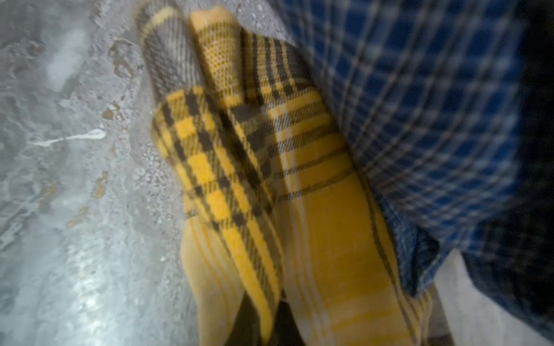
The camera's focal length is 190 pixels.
What's the depth to the spot at (38,248)? Answer in centimeters.

8.4

depth of the spot at (143,148)
Answer in centimeters.

9.9

Checking: how far is the spot at (48,206) from my camera right now? Answer in centimeters.

8.6

What is the depth value of the spot at (133,169)? Answer in centimeters.

9.6

Estimate the distance between the camera and the spot at (166,290). Answer in centimeters.

9.2

